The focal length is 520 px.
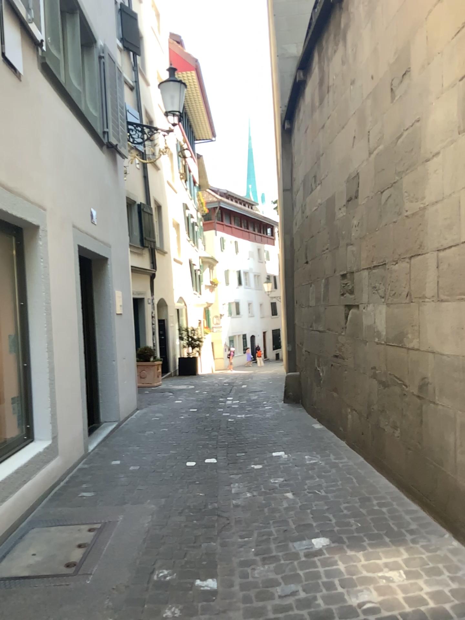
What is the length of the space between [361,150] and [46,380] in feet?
10.5

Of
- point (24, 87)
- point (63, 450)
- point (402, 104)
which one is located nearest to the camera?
point (402, 104)

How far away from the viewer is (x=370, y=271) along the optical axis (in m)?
4.18

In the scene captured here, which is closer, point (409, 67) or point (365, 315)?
point (409, 67)

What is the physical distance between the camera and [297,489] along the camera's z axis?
381cm

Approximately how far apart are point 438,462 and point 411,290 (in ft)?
3.47

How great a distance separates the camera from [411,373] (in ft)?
10.9

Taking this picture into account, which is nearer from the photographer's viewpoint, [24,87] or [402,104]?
[402,104]

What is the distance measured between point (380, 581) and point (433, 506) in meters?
0.80

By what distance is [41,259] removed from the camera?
161 inches

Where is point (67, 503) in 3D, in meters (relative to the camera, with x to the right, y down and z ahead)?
(-1.18, 1.39, 3.67)

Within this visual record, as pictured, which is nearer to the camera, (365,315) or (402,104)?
(402,104)

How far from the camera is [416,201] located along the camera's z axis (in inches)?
126

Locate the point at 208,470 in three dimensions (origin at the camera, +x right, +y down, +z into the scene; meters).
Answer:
(-0.22, 1.39, 4.43)

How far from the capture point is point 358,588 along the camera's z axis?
238cm

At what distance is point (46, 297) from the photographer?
4117mm

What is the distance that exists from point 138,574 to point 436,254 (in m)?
2.37

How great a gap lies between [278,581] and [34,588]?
47.8 inches

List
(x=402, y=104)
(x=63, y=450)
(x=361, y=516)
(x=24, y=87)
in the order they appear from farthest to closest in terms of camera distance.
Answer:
1. (x=63, y=450)
2. (x=24, y=87)
3. (x=402, y=104)
4. (x=361, y=516)

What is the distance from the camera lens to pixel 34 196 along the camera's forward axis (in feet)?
12.7

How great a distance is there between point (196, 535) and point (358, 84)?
3.79 m

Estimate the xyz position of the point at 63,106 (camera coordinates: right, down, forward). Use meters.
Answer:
(-1.64, -1.93, 4.95)

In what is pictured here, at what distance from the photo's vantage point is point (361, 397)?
4.45 m
